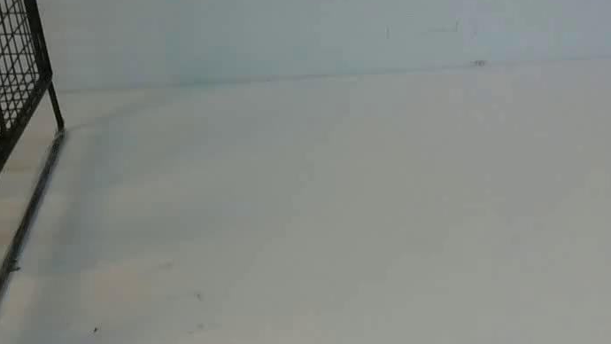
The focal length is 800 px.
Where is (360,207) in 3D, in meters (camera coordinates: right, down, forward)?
(0.031, 0.020, 0.454)

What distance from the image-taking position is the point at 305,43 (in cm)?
58.2

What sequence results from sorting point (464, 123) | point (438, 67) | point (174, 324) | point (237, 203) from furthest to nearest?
point (438, 67)
point (464, 123)
point (237, 203)
point (174, 324)

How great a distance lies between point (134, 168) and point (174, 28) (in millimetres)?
121

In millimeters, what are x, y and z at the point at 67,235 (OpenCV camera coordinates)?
(-134, 36, 450)

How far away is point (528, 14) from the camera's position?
22.61 inches

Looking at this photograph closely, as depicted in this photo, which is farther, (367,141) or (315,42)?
(315,42)

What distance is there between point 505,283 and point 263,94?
0.255m

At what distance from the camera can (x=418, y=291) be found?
0.389m

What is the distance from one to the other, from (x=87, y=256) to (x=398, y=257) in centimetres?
16.8

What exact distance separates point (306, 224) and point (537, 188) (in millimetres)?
133

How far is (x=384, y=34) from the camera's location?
580 millimetres

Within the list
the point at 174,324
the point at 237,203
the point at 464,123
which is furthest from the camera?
the point at 464,123

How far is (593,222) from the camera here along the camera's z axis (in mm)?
426

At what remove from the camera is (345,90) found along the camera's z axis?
1.896ft

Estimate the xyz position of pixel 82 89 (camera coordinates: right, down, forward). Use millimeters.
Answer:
(-166, -61, 600)

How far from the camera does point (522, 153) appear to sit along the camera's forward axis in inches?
19.23

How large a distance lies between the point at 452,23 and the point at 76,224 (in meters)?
0.296

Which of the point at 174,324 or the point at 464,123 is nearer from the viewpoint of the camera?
the point at 174,324

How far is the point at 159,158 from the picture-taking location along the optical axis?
0.515 m

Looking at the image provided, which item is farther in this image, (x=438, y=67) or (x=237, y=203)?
(x=438, y=67)

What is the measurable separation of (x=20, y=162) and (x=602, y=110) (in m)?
0.378

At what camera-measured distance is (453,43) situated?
0.585 meters
